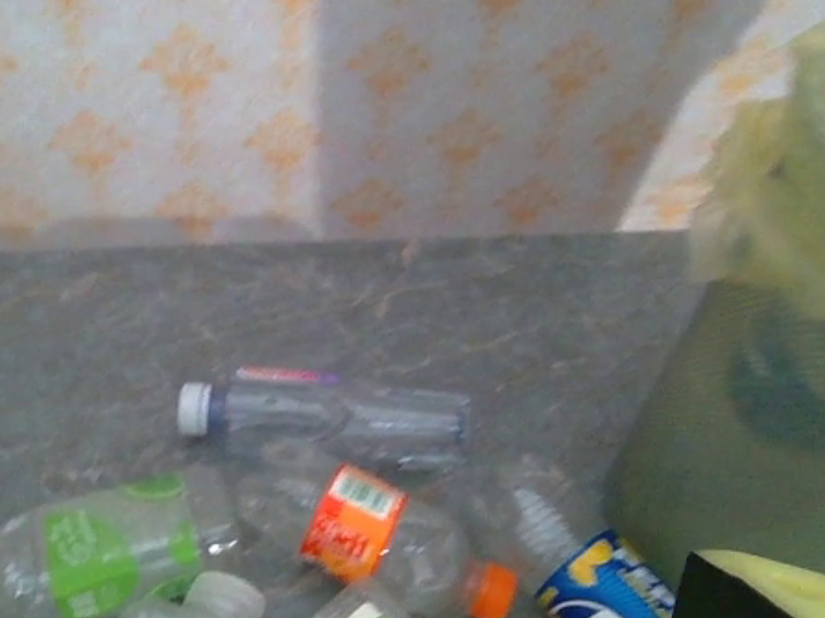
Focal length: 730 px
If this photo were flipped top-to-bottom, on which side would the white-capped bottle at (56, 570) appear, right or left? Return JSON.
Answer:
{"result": "left"}
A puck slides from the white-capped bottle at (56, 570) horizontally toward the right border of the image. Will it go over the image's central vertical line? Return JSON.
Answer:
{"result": "yes"}
